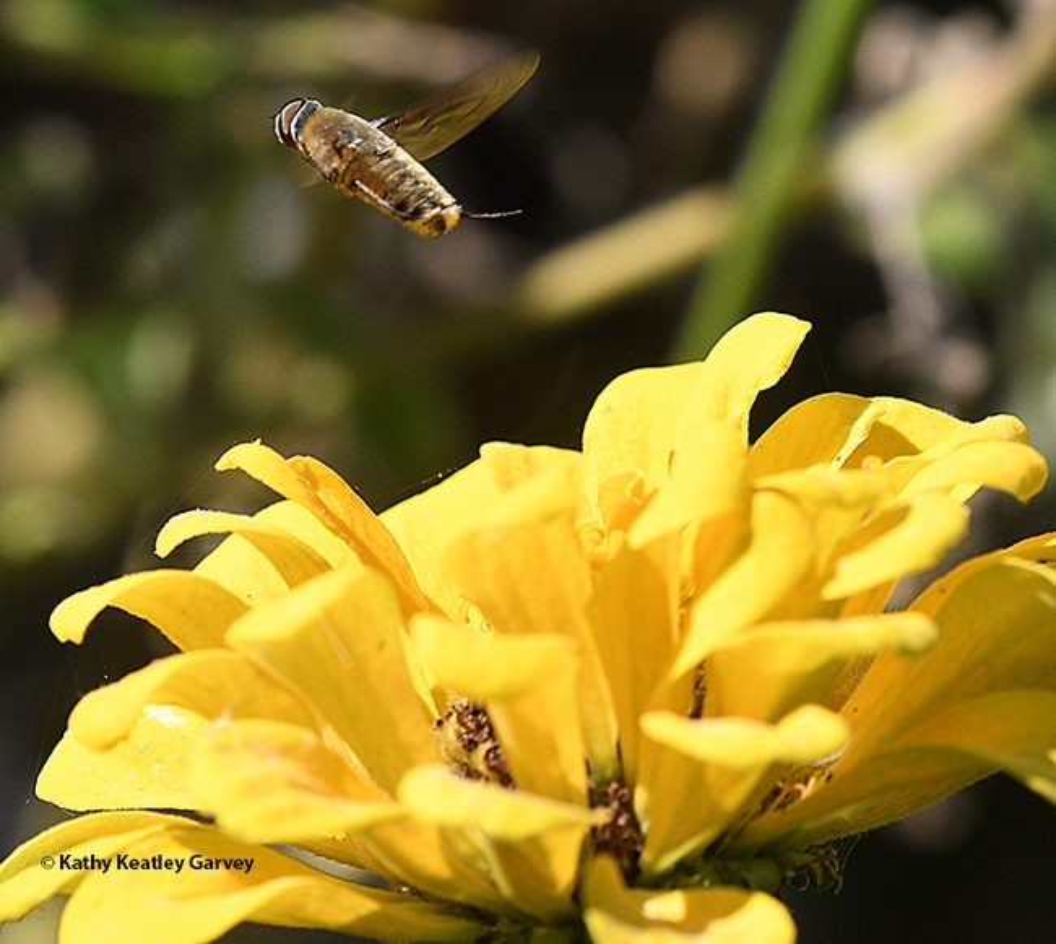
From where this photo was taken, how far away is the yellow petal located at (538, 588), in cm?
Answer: 15.0 centimeters
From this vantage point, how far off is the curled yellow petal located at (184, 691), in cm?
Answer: 15.1 centimeters
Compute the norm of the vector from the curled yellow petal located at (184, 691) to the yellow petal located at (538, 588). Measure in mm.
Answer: 24 millimeters
